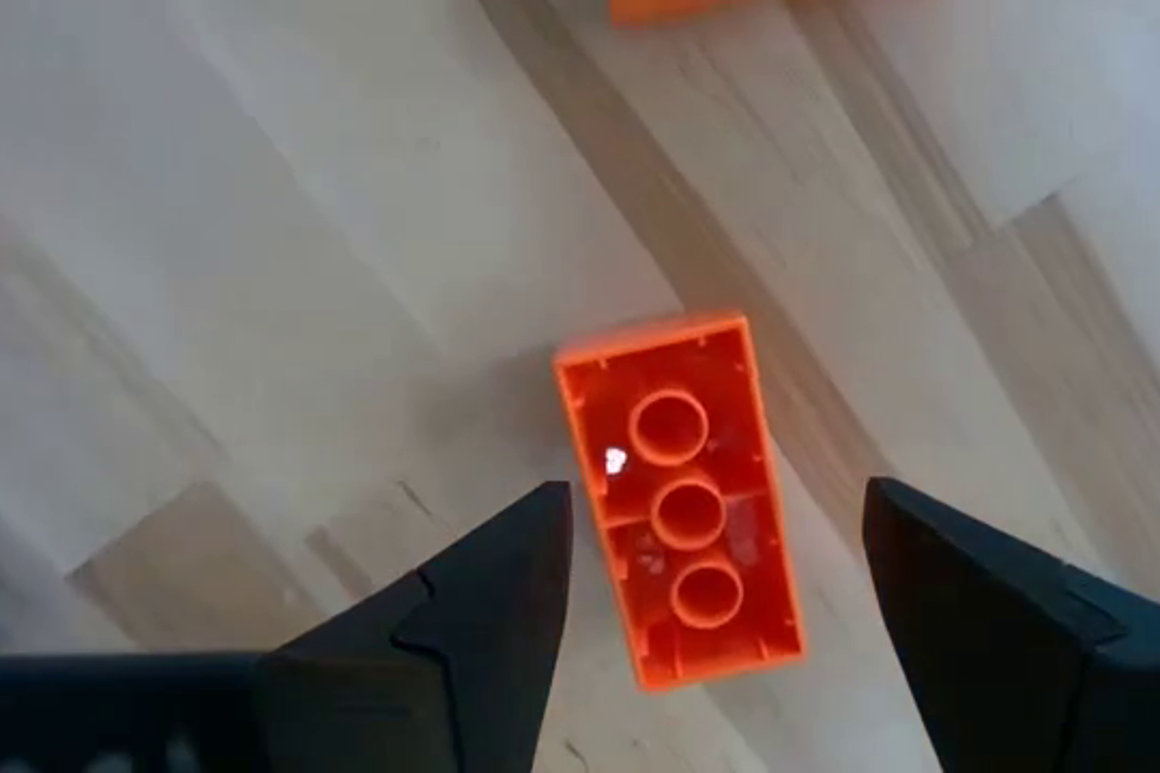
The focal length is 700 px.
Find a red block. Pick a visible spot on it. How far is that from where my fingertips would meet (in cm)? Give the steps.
Where the fingertips would meet: at (728, 506), depth ≈ 10.9 cm
Red block: at (658, 378), depth ≈ 11.6 cm
Forward = object depth - fingertip depth = 11.6 - 10.9 = 0.7 cm
Right of the fingertips ≈ -1.1 cm
Down from the fingertips ≈ -2.0 cm
Distance = √(forward² + right² + down²) = √(0.7² + (-1.1)² + (-2.0)²) = 2.4 cm
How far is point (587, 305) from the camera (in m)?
0.136
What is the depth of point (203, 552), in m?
0.143
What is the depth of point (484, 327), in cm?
13.5
